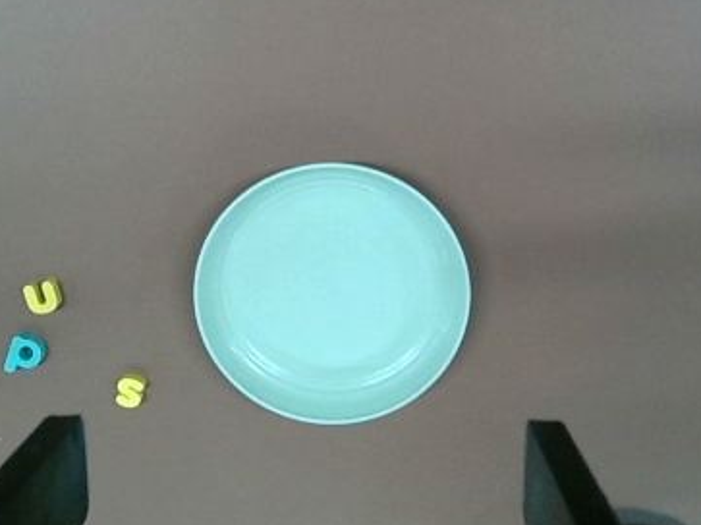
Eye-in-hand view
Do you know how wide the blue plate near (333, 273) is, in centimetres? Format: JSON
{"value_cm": 19.7}

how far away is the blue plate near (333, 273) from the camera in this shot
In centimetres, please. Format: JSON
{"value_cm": 55.2}

